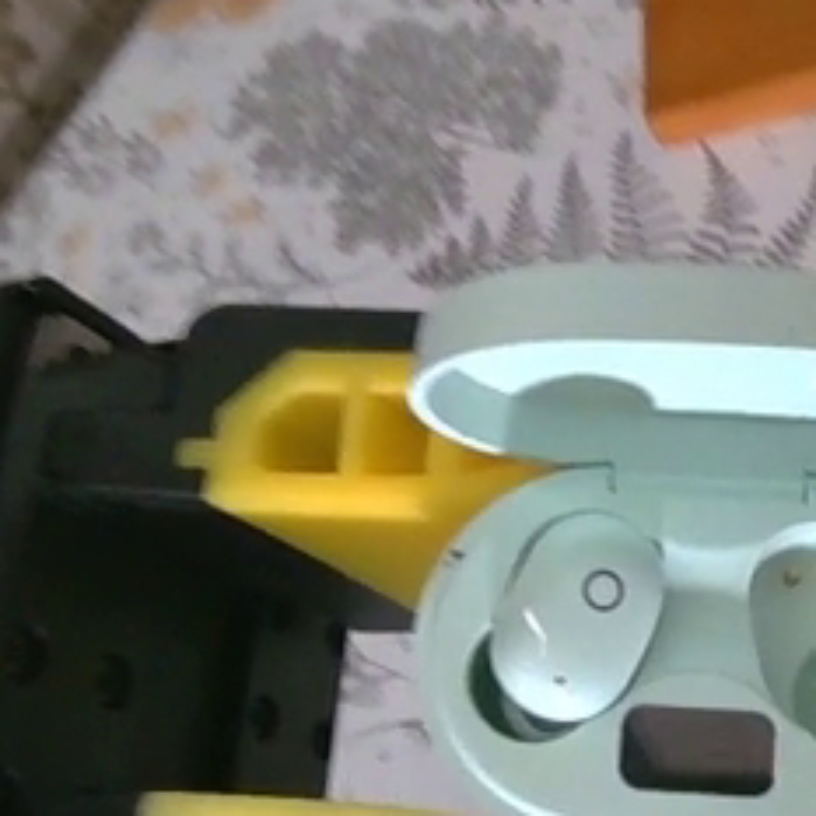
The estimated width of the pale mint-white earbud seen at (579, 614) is 16 millimeters.
